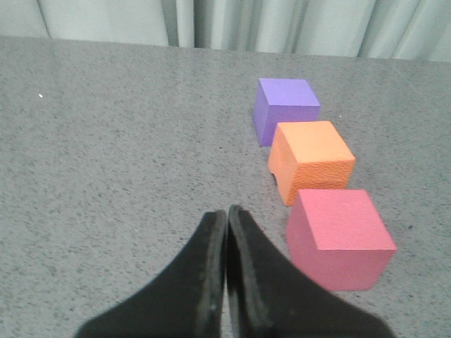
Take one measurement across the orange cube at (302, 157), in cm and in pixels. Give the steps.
Real size: about 8.6 cm
Endpoints: (269, 169), (345, 144)
Size in the image = sqrt((345 - 269)^2 + (169 - 144)^2) = 80 px
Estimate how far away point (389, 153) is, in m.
0.43
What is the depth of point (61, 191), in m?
0.34
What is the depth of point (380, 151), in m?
0.43
